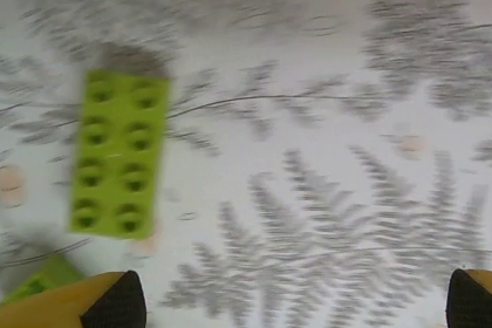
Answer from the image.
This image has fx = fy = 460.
Prompt: Nudging the green brick at (56, 273) so it sits further from the image's vertical centre line means moving it which way, right or left?
Response: left

Prompt: Of the two upright gridlines in a rule-of-thirds overlay, which one, right or left, is closer to the green lego at (124, 109)?
Response: left

Prompt: Suppose the gripper picks items starting from the bottom of the frame and working up. Which of the green brick at (56, 273) or the green lego at (124, 109) does it pick second?
Response: the green lego

